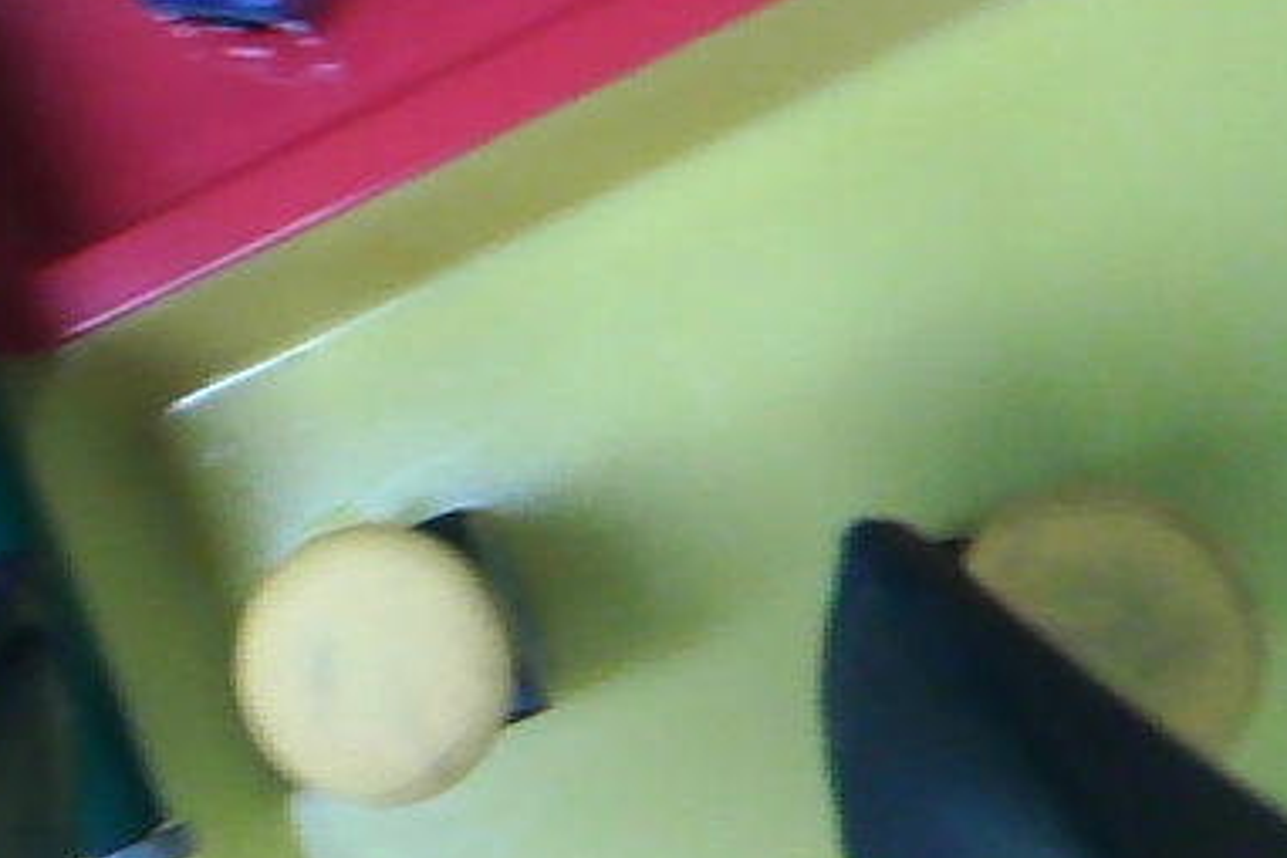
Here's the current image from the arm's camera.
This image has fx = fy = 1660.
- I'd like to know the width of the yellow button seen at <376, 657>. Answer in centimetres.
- Approx. 3.8 cm.
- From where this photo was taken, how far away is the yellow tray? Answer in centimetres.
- Approx. 29.6 cm.
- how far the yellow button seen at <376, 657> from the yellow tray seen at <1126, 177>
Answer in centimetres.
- Approx. 16.2 cm.
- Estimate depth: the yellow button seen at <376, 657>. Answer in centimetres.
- Approx. 22.9 cm.
